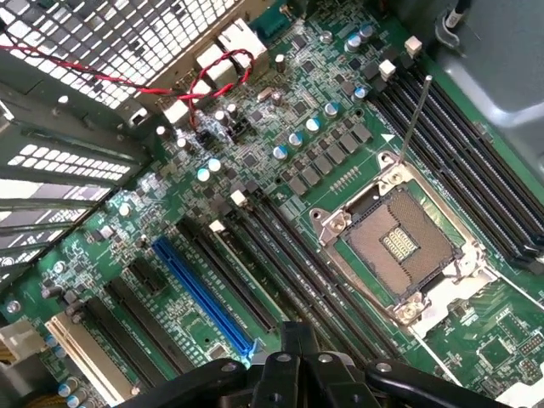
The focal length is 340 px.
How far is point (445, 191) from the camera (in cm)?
21.0
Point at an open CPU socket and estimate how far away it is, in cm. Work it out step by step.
Location: (399, 242)
Edge pixels: (353, 286), (449, 206)
Size in the image = sqrt((449 - 353)**2 + (286 - 206)**2) = 125 px
Physical size ~ 7.9 cm
Distance = focal length * physical size / size in the image = 340 * 7.9 / 125 = 21.5 cm
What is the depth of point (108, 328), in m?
0.210
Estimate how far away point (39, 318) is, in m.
0.222
